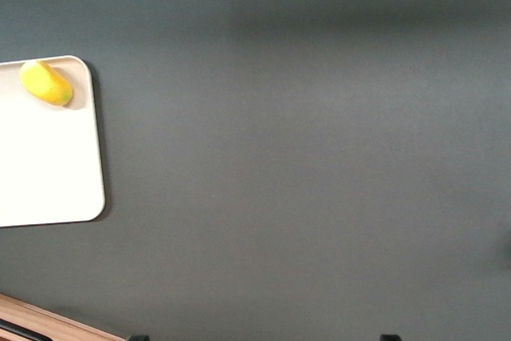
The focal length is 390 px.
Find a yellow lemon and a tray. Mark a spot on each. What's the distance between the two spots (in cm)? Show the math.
Yellow lemon: at (44, 82), depth ≈ 58.4 cm
Tray: at (29, 152), depth ≈ 64.0 cm
Offset across the image ≈ 11.5 cm
Depth offset = 64.0 - 58.4 = 5.6 cm
Straight-line distance = sqrt(offset across the image^2 + depth offset^2) = sqrt(11.5^2 + 5.6^2) = 12.8 cm
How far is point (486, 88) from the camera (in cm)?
57.8
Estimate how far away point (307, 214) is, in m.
0.61
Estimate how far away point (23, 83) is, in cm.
58.6
